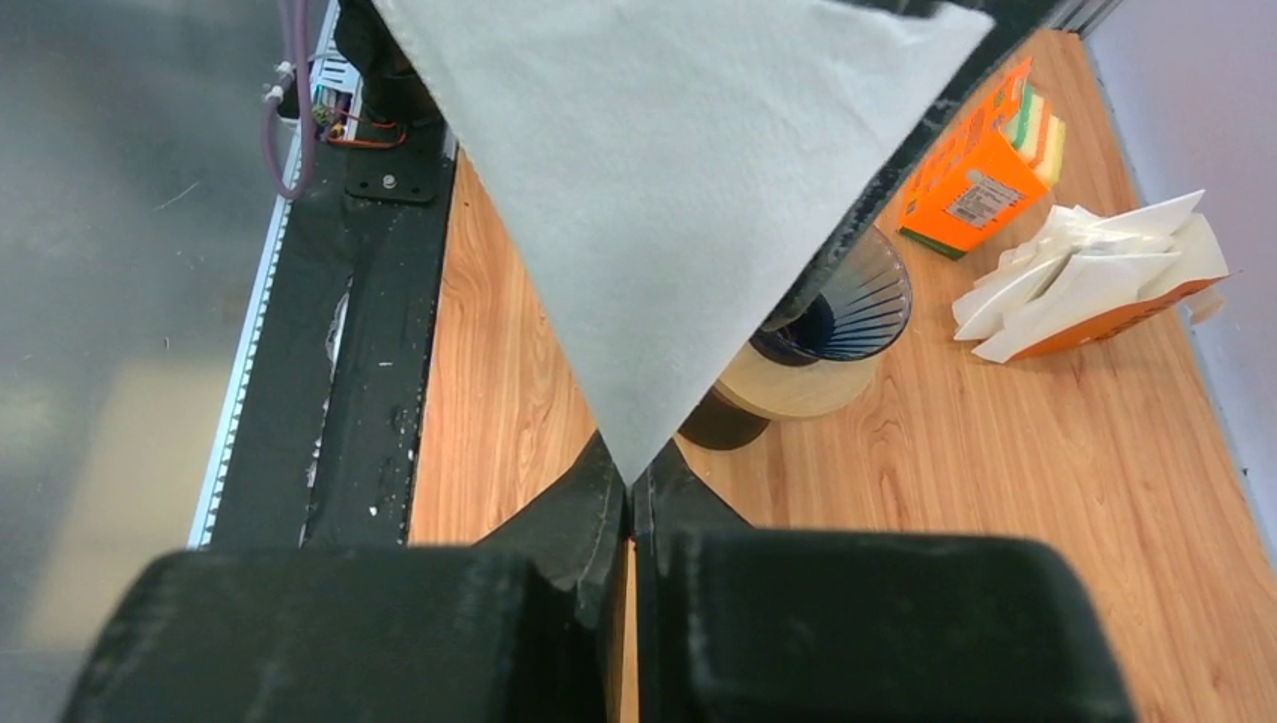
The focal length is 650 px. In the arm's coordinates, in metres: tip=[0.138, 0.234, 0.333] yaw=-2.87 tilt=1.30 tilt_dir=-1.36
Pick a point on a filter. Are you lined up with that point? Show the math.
Filter: at (678, 181)
Spot straight below the gripper: (606, 435)
Gap right in the image ~ -0.004 m
Gap up in the image ~ 0.012 m
Image right, in the arm's axes = (cos(yaw), sin(yaw)) = (cos(-2.87), sin(-2.87)) = (-0.963, -0.268)
Image up, in the arm's axes = (-sin(yaw), cos(yaw)) = (0.268, -0.963)
Move = gap right * image right + gap up * image up = -0.004 * (-0.963, -0.268) + 0.012 * (0.268, -0.963) = (0.007, -0.010) m
New position = tip + move = (0.138, 0.234) + (0.007, -0.010) = (0.145, 0.224) m
Length of the move = sqrt(0.007**2 + (-0.010)**2) = 0.012 m
Lined up (within 0.02 m)? 0.012 < 0.02, so yes
